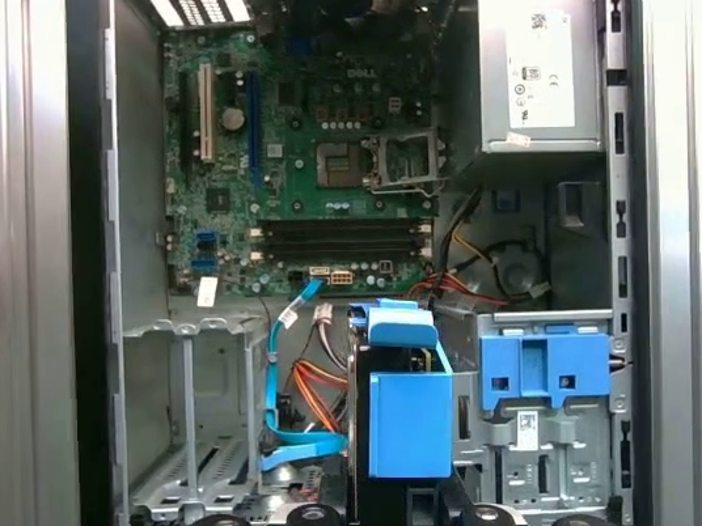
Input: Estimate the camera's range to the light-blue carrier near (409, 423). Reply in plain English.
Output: From where the picture was taken, the light-blue carrier near (409, 423) is about 11.5cm away.
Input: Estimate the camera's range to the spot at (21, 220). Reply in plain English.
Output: From where the picture was taken, the spot at (21, 220) is about 49.0cm away.
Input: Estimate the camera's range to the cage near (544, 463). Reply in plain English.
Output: From where the picture was taken, the cage near (544, 463) is about 32.8cm away.
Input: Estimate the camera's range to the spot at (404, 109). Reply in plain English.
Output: From where the picture was taken, the spot at (404, 109) is about 47.2cm away.
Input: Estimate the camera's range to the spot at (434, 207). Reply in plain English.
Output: From where the picture was taken, the spot at (434, 207) is about 47.9cm away.
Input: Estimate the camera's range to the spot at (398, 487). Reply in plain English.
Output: From where the picture was taken, the spot at (398, 487) is about 11.9cm away.
